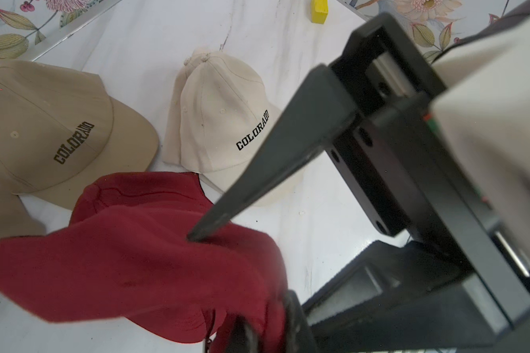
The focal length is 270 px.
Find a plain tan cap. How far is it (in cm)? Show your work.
Pixel: (60, 135)
Edges: (45, 199), (83, 72)
Span in pixels = √((83 − 45)² + (199 − 72)²) = 133 px
Real span ≈ 19.2 cm
Depth = focal length × real span ÷ span in pixels = 270 × 19.2 ÷ 133 = 39.0 cm
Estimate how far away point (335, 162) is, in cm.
13.9
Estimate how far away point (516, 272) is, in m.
0.084
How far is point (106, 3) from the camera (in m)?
0.550
